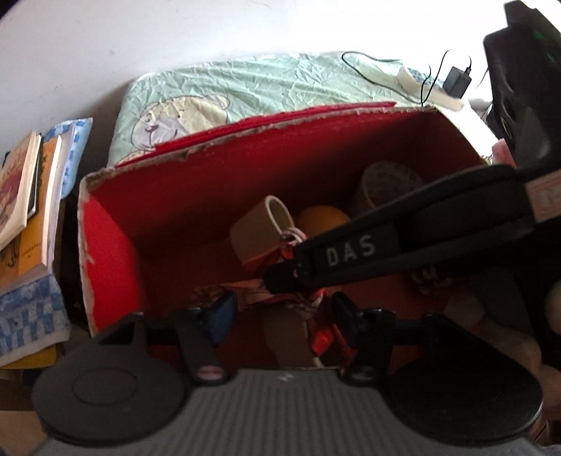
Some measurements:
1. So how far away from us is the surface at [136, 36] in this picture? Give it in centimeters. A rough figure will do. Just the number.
30
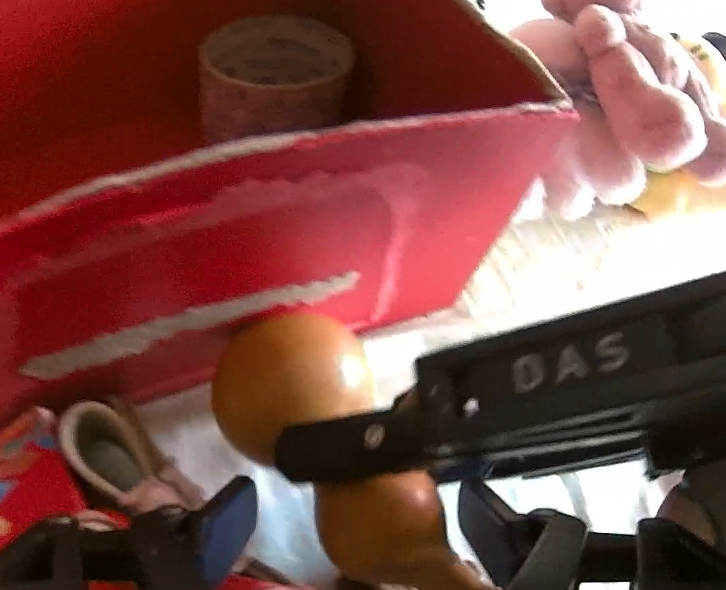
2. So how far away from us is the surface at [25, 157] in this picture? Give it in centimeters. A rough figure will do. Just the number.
25
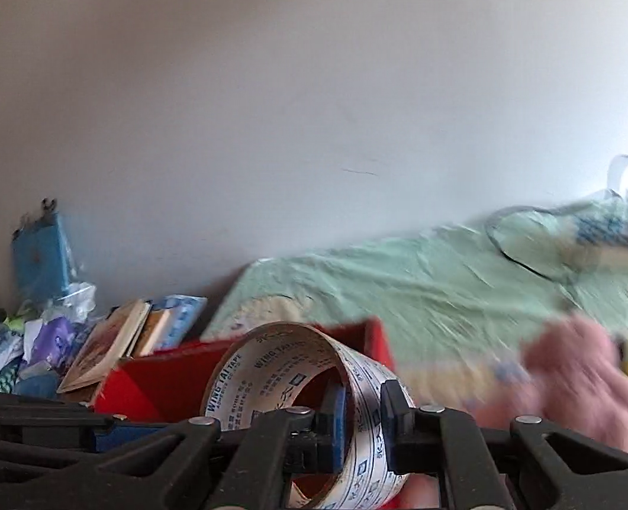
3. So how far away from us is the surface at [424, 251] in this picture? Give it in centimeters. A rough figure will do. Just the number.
63
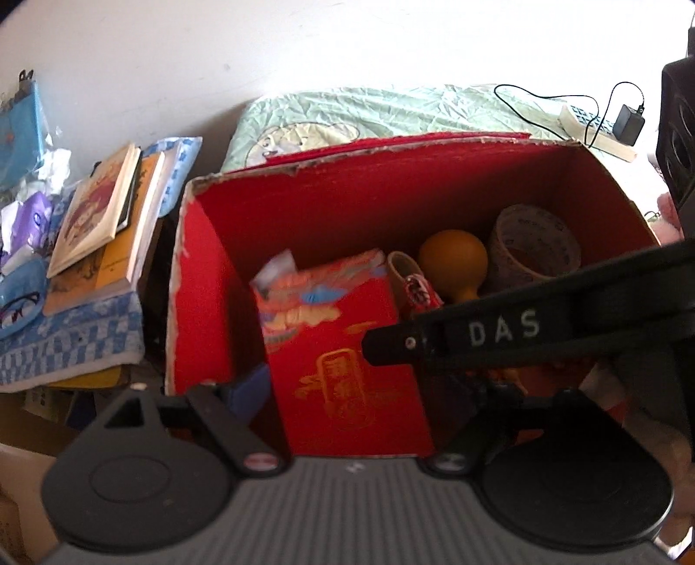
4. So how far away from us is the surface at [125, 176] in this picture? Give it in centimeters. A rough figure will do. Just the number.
34
